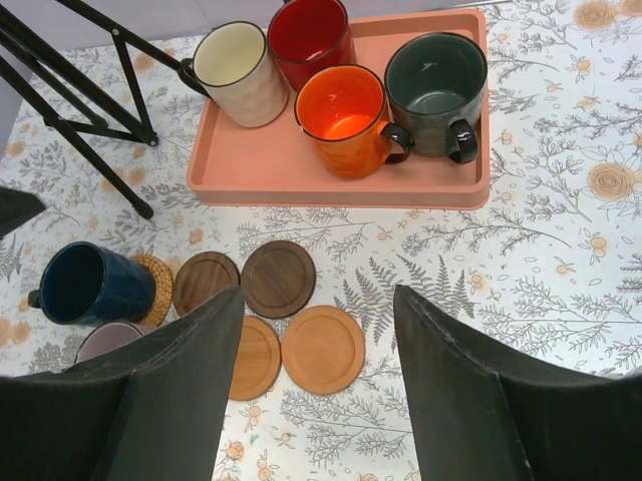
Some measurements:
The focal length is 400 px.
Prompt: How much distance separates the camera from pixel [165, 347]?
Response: 8.8 centimetres

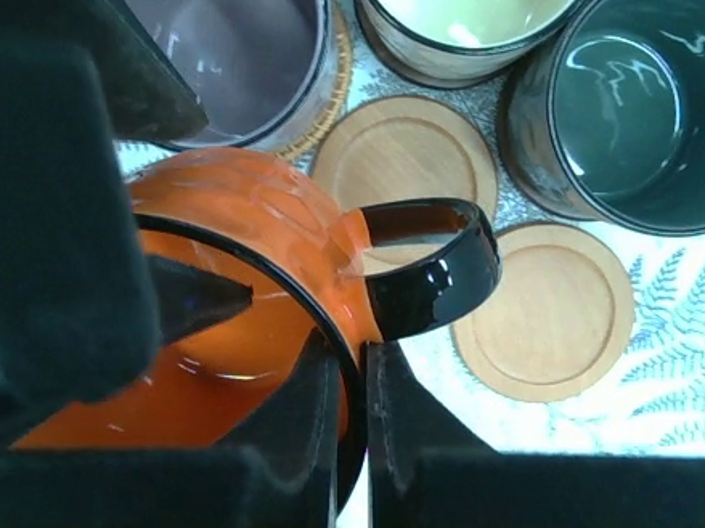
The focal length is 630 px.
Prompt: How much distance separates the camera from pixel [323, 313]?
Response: 11.7 centimetres

